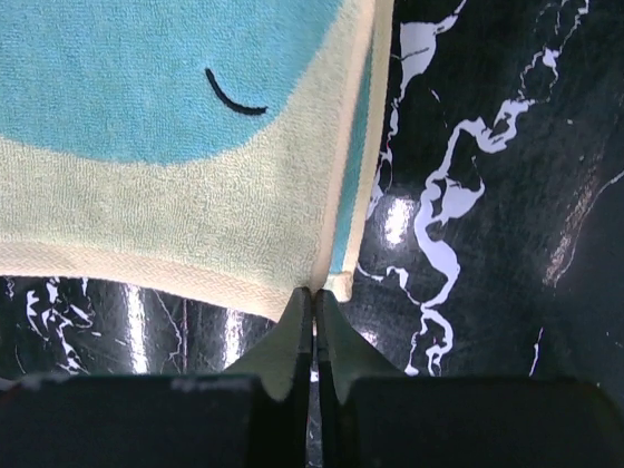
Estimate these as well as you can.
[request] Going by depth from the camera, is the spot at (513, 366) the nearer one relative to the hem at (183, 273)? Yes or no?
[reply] No
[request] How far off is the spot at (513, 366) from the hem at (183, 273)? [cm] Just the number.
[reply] 16.2
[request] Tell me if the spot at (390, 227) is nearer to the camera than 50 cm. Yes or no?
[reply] Yes
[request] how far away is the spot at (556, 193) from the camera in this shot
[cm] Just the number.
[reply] 16.9
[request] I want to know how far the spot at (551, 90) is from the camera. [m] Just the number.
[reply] 0.153
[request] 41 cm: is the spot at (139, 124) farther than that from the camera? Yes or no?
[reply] No
